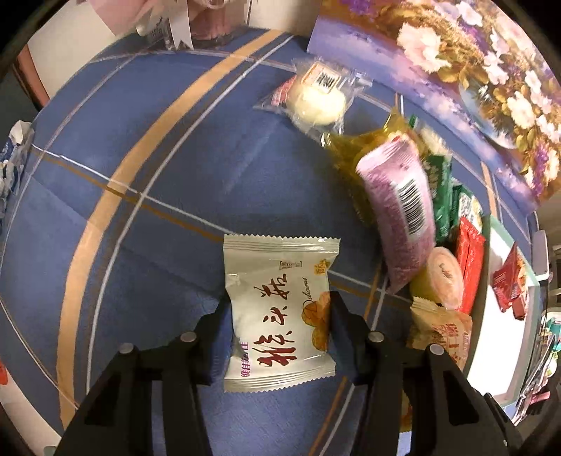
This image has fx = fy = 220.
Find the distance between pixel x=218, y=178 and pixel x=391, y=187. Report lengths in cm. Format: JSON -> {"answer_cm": 12.1}
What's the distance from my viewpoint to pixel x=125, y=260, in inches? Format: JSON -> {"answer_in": 5.1}
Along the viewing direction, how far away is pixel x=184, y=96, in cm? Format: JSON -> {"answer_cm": 17.6}
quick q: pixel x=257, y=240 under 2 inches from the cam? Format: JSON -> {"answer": false}
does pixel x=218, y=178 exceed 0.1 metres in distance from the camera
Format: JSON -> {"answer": true}
